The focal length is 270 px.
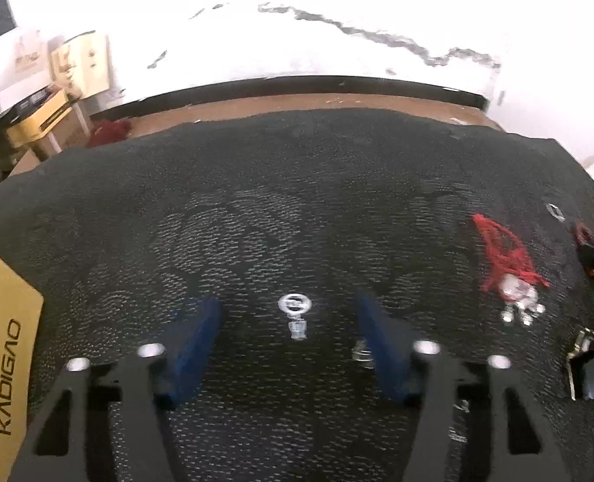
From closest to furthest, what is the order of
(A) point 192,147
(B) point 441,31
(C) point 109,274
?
(C) point 109,274
(A) point 192,147
(B) point 441,31

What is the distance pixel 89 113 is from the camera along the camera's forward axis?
1.073m

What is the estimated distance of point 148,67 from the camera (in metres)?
0.983

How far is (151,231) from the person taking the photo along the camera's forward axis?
0.150m

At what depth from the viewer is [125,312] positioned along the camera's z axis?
11.7 centimetres

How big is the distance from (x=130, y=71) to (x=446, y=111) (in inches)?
69.61

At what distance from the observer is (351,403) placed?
9.7cm

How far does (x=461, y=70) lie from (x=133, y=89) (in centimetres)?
191.2

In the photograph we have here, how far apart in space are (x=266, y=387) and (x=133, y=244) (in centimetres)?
11.6

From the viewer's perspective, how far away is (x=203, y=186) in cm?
17.3

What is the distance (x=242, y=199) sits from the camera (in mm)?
165

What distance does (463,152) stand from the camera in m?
0.207

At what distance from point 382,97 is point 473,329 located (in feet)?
4.881

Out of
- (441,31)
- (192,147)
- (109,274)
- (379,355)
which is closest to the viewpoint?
(379,355)

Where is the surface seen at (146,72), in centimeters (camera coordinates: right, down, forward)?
(-76.8, -86.5, 100.4)

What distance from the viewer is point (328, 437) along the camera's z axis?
0.088 metres

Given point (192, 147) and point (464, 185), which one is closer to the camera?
point (464, 185)

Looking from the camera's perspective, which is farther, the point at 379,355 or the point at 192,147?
the point at 192,147

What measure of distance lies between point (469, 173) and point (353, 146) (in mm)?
106

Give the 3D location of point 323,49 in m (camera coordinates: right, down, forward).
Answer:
(0.144, -0.952, 1.067)

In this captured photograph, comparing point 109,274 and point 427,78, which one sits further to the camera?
point 427,78

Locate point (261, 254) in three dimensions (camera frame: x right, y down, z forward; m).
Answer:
(-0.019, 0.007, 0.141)

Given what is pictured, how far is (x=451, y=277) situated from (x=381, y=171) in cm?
9.2
